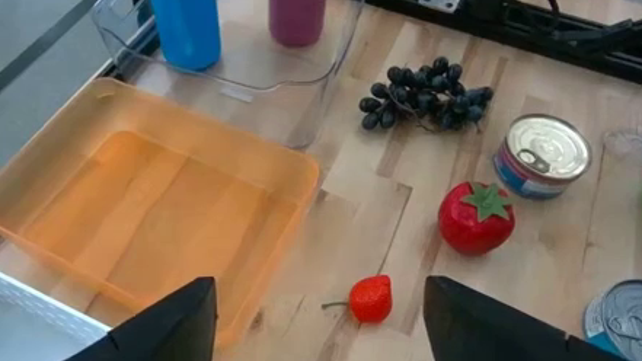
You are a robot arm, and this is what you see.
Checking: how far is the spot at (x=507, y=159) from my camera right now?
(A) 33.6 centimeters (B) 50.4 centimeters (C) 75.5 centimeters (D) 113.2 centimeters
B
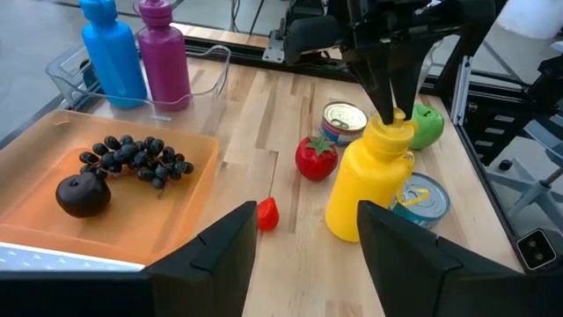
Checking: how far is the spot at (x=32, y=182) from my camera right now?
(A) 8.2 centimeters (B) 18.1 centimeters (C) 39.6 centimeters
C
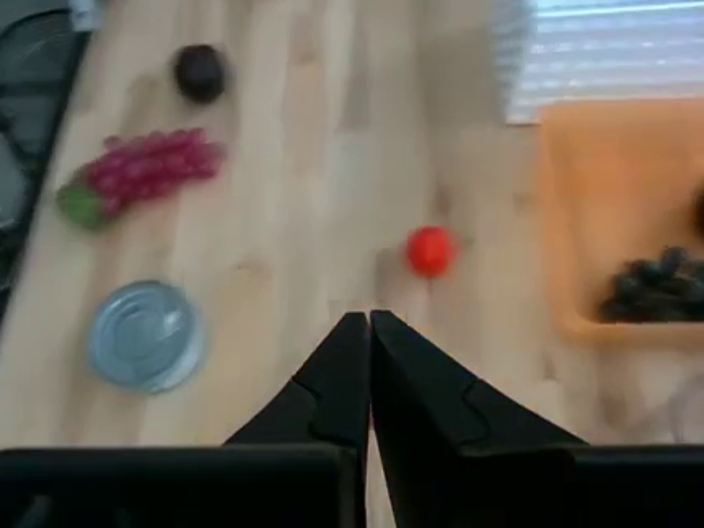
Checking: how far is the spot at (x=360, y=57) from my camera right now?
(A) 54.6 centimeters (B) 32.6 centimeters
A
